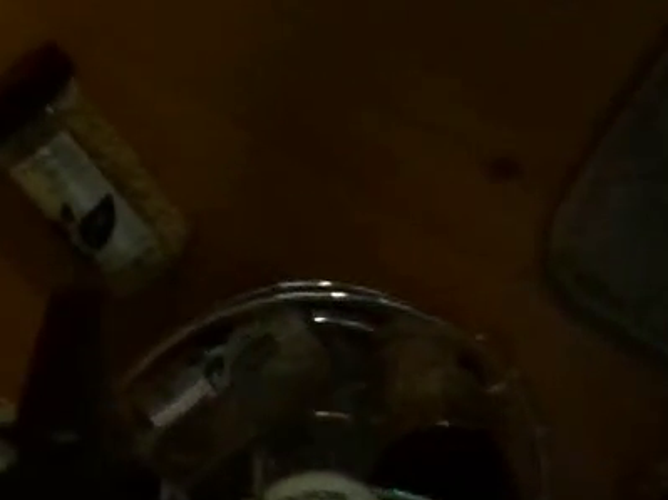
### As seen in the photo, which lies farther from the camera: the loose jar at x=82, y=174 or the point at x=179, y=301? Answer in a sentence.
Out of the loose jar at x=82, y=174 and the point at x=179, y=301, the one further from the camera is the point at x=179, y=301.

### What distance separates the circular spice rack at x=327, y=291 from the camera? Answer in a sentence.
The circular spice rack at x=327, y=291 lies at roughly 46.9 cm from the camera.

### how far away is the point at x=484, y=357 from the camera in this shot
Answer in a sentence.
The point at x=484, y=357 appears at a camera distance of 47.2 cm.

### What's the distance to the point at x=467, y=420 from the camera position? Answer in a sentence.
The image puts the point at x=467, y=420 at a depth of 42.9 cm.

### Give the depth of the point at x=280, y=253 relative to the camera. Answer in a sentence.
In camera coordinates, the point at x=280, y=253 has a depth of 48.5 cm.

### The point at x=611, y=132 — depth? Answer in a sentence.
Seen from the camera, the point at x=611, y=132 lies at a depth of 46.8 cm.

### Need depth of the point at x=400, y=425 from the camera. Answer in a sentence.
The camera is separated from the point at x=400, y=425 by 42.3 cm.

### How far would I have to move to get from the circular spice rack at x=327, y=291 to the loose jar at x=82, y=174 in a straight line? Answer in a sentence.
The loose jar at x=82, y=174 lies at a distance from the circular spice rack at x=327, y=291 of about 10.6 cm.

